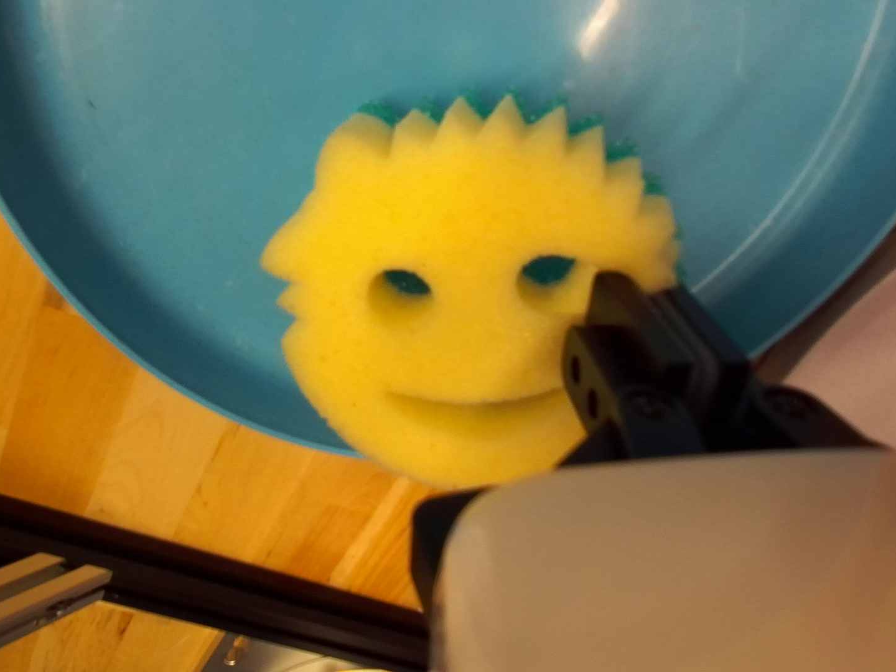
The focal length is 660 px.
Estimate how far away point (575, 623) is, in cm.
6.4
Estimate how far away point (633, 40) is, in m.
0.174
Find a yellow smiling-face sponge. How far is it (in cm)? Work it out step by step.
Location: (472, 336)
Edge pixels: (358, 449), (563, 108)
Size in pixels = √((563 - 358)² + (449 - 108)²) = 398 px
Actual size ≈ 9.8 cm
Depth = focal length × actual size / size in pixels = 660 × 9.8 / 398 = 16.3 cm
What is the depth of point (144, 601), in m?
0.262
